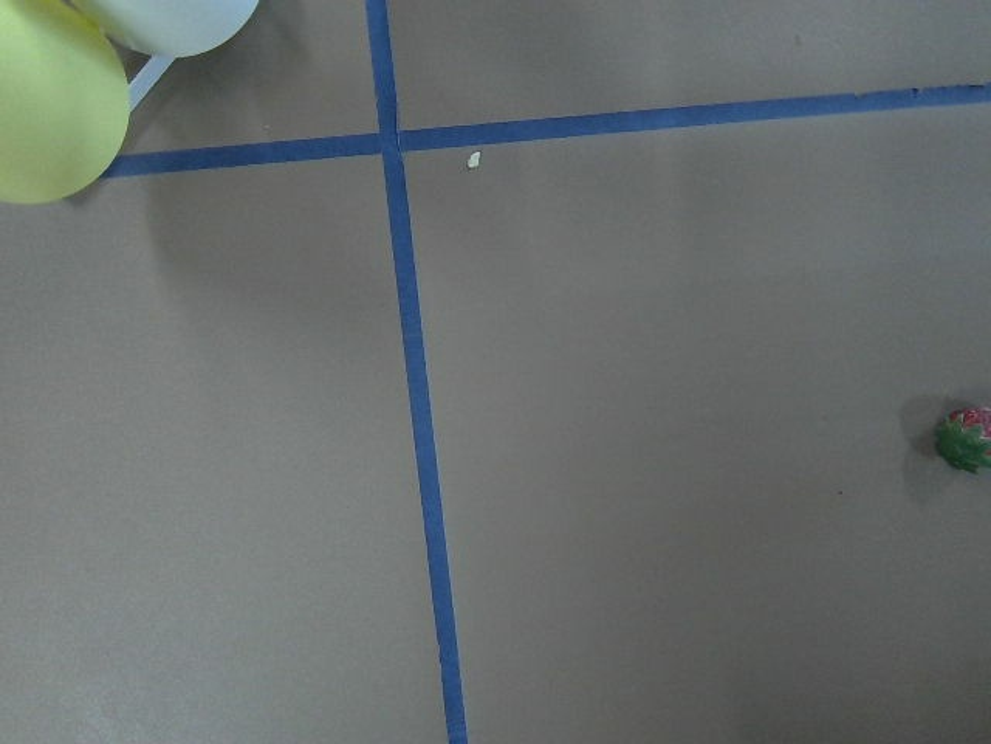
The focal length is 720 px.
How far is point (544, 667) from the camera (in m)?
0.374
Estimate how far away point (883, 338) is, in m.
0.373
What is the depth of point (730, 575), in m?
0.378
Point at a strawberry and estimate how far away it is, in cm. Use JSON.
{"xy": [966, 439], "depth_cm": 35.3}
